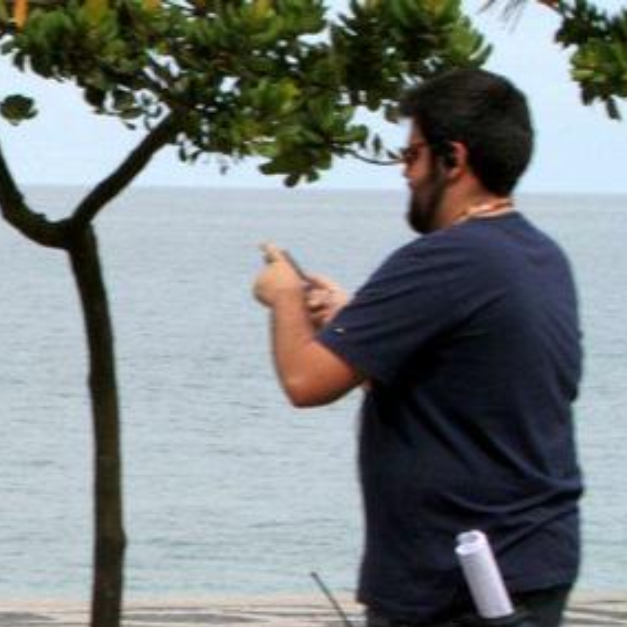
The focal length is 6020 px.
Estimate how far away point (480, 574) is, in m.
11.367
